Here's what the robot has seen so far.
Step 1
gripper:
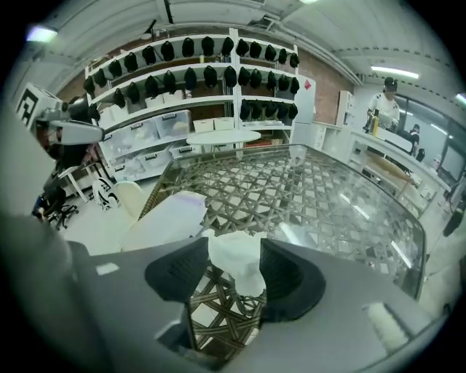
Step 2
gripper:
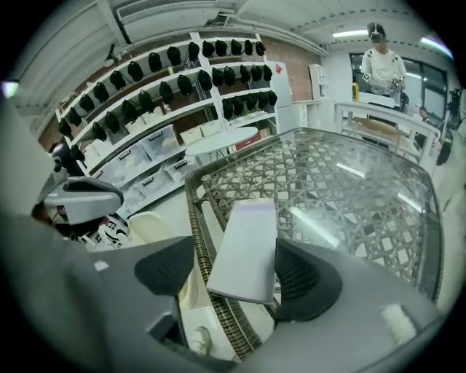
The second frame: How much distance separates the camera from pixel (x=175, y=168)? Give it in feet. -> Around 4ft.
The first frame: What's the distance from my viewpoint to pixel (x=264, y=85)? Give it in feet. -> Around 5ft.
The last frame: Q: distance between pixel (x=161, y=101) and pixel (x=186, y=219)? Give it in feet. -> Around 6ft.
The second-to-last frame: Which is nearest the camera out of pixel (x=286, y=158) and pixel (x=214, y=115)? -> Pixel (x=286, y=158).
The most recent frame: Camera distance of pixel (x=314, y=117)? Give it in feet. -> Around 7ft.
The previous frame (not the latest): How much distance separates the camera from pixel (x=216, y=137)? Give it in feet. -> Around 2ft.
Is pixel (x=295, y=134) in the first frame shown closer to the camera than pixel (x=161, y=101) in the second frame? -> No.
